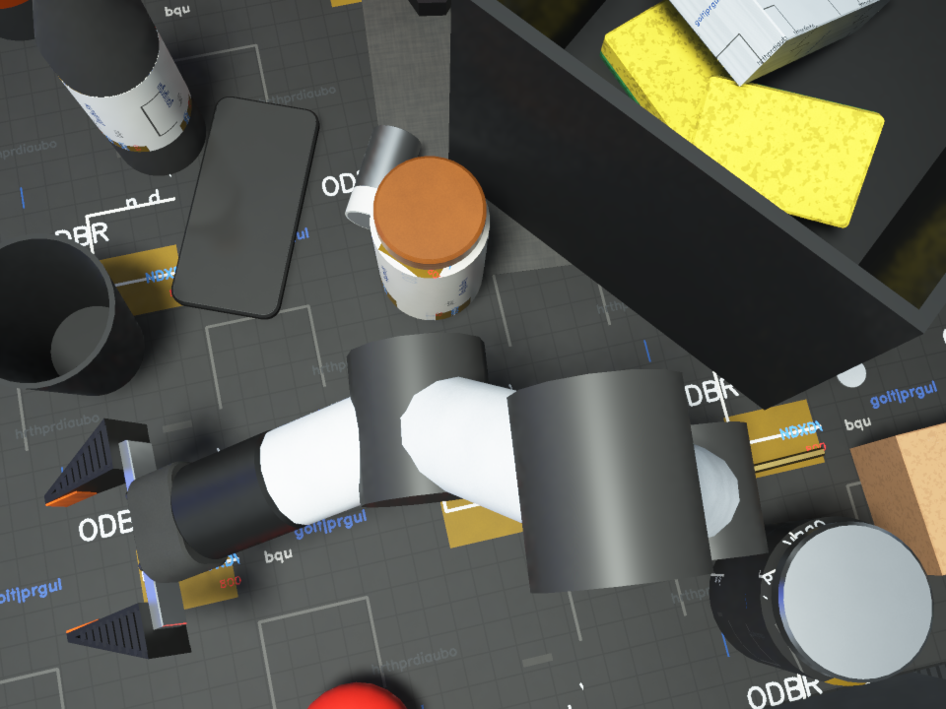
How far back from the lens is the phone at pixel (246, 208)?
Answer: 0.659 m.
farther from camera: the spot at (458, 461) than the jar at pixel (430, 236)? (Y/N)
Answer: N.
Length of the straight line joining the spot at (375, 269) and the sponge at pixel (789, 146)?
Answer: 0.269 m.
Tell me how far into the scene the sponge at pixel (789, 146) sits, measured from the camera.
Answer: 0.610 m.
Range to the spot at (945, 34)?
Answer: 0.706 m.
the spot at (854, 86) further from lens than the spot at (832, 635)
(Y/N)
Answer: Y.
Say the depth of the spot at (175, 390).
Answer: 0.642 m.
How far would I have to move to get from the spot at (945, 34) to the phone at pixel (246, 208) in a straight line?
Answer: 0.495 m.
